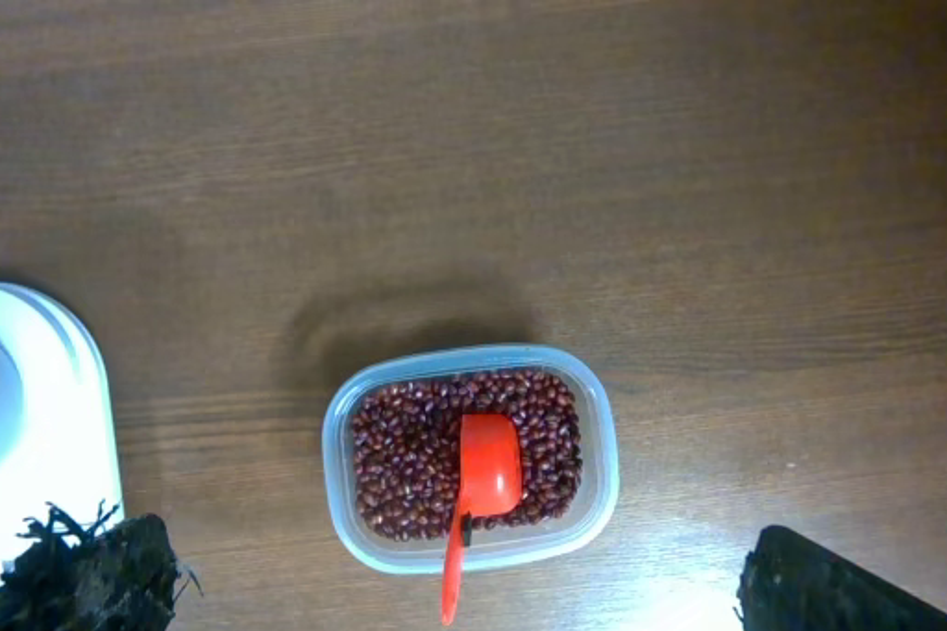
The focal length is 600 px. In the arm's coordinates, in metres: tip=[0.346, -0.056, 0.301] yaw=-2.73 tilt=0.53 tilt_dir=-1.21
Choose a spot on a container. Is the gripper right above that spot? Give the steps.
Container: at (505, 546)
Where the gripper would land: (454, 436)
Error right in the image ≈ 0.029 m
Error up in the image ≈ -0.059 m
Image right, in the arm's axes = (cos(yaw), sin(yaw)) = (cos(-2.73), sin(-2.73)) = (-0.916, -0.400)
Image up, in the arm's axes = (-sin(yaw), cos(yaw)) = (0.400, -0.916)
Move = error right × image right + error up × image up = 0.029 × (-0.916, -0.400) + (-0.059) × (0.400, -0.916) = (-0.050, 0.042) m
New position = tip + move = (0.346, -0.056) + (-0.050, 0.042) = (0.296, -0.014) m
Distance to move = √((-0.050)² + 0.042²) = 0.065 m
Lined up (within 0.02 m)? 0.065 ≥ 0.02, so no
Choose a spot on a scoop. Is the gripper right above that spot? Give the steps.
Scoop: at (491, 446)
Where the gripper would land: (454, 436)
Error right in the image ≈ 0.020 m
Error up in the image ≈ -0.004 m
Image right, in the arm's axes = (cos(yaw), sin(yaw)) = (cos(-2.73), sin(-2.73)) = (-0.916, -0.400)
Image up, in the arm's axes = (-sin(yaw), cos(yaw)) = (0.400, -0.916)
Move = error right × image right + error up × image up = 0.020 × (-0.916, -0.400) + (-0.004) × (0.400, -0.916) = (-0.020, -0.004) m
New position = tip + move = (0.346, -0.056) + (-0.020, -0.004) = (0.326, -0.060) m
Distance to move = √((-0.020)² + (-0.004)²) = 0.02040 m
Lined up (within 0.02 m)? 0.02040 ≥ 0.02, so no
